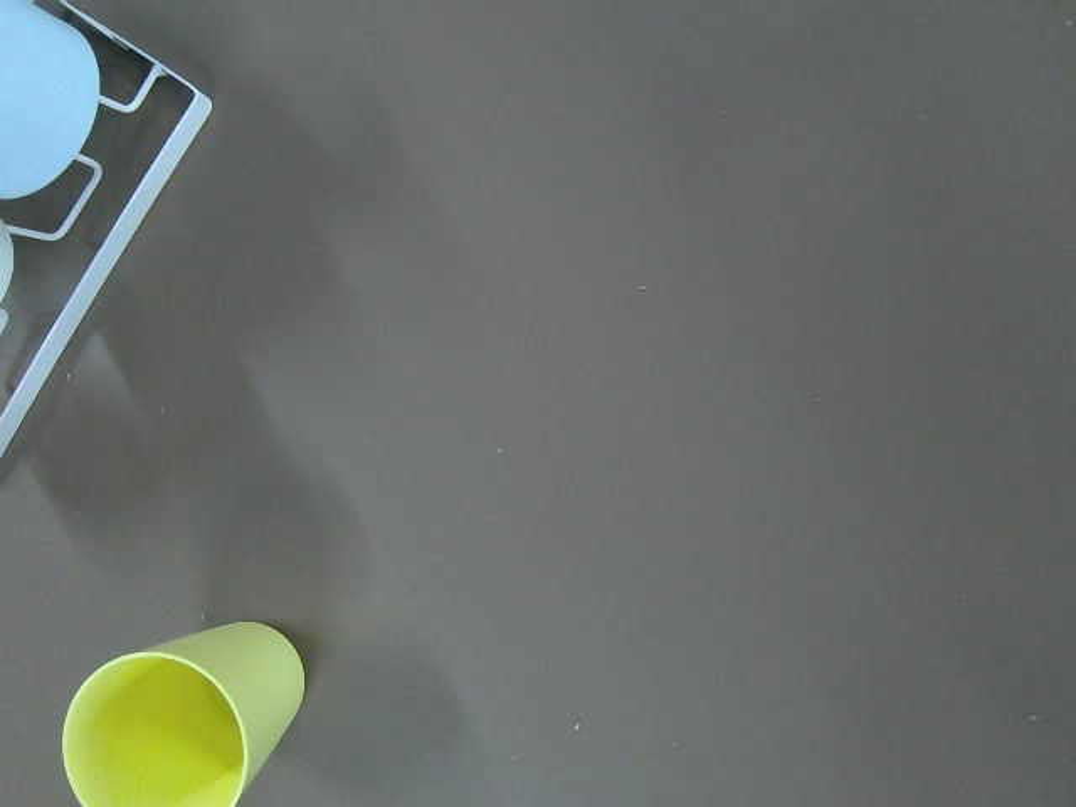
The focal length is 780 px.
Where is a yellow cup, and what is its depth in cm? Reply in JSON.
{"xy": [174, 727], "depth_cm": 34.9}
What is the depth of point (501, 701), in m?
0.363
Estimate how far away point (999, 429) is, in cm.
34.3
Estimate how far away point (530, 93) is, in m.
0.362
